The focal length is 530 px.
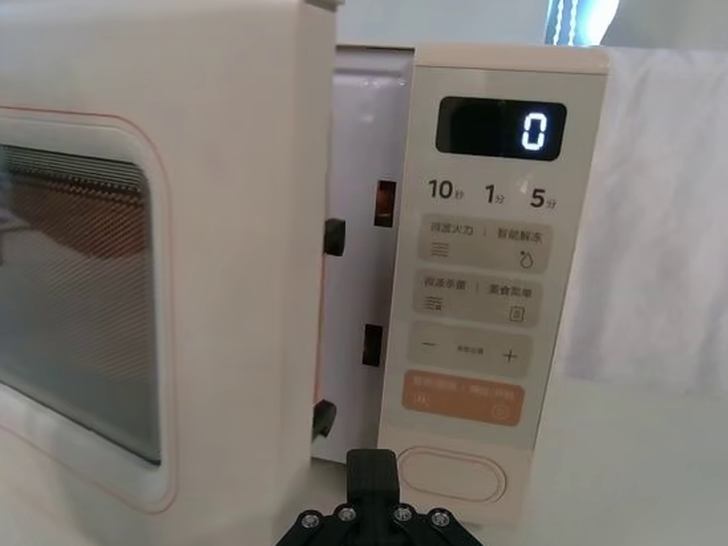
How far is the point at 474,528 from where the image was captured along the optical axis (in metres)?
0.30

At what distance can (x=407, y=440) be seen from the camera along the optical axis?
277 millimetres

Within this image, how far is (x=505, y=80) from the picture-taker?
222mm

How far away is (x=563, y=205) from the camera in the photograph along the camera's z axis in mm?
231

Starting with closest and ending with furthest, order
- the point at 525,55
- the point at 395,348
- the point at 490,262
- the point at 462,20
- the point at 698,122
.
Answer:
1. the point at 525,55
2. the point at 490,262
3. the point at 395,348
4. the point at 698,122
5. the point at 462,20

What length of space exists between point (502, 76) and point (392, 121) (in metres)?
0.05

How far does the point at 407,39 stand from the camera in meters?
0.65

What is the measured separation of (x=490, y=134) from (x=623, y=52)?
13.16 inches

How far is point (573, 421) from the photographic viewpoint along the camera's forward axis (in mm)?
422

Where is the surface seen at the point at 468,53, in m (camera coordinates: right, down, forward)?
(0.044, -0.093, 0.224)

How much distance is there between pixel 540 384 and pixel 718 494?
0.20 meters

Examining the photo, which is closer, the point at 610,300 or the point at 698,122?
the point at 698,122

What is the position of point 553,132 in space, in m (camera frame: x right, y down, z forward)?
(0.080, -0.059, 0.224)

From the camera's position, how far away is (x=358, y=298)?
265 millimetres

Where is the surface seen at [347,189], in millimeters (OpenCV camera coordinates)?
(-8, -40, 250)

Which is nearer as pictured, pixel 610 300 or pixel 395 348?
pixel 395 348

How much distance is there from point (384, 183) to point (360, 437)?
0.14 metres

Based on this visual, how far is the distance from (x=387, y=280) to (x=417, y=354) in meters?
0.04

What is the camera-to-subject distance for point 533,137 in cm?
22.6

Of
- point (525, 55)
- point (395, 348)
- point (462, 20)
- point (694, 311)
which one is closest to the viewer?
point (525, 55)

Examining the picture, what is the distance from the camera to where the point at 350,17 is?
65.5 centimetres

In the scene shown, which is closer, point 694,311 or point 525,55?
point 525,55

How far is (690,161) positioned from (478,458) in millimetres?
383
